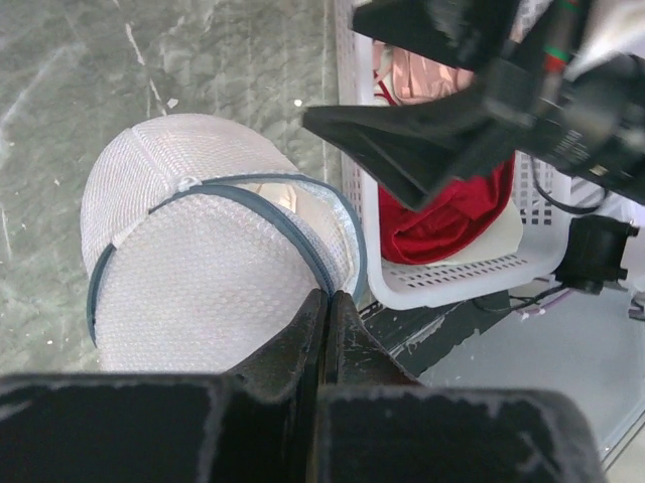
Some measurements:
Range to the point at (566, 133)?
roughly 0.179 metres

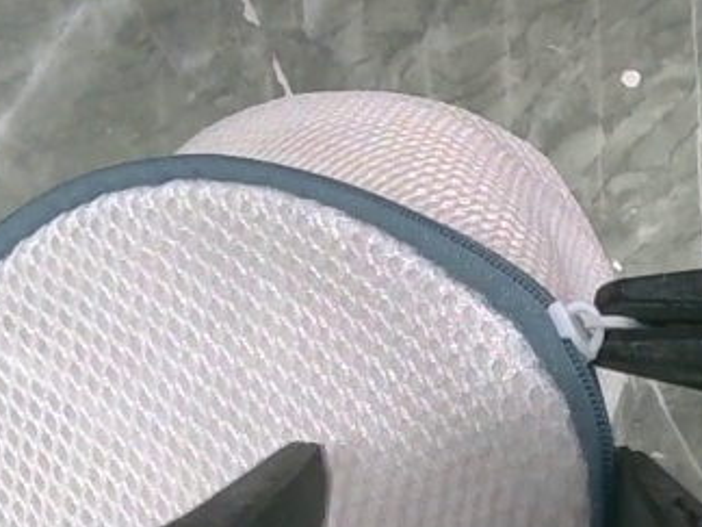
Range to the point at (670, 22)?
roughly 0.340 metres

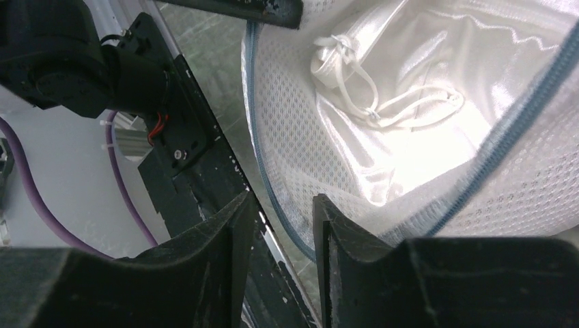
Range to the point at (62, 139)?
roughly 0.430 metres

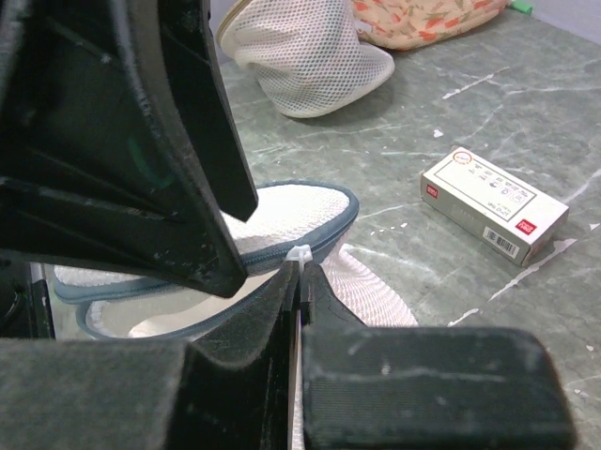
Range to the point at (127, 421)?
roughly 0.030 metres

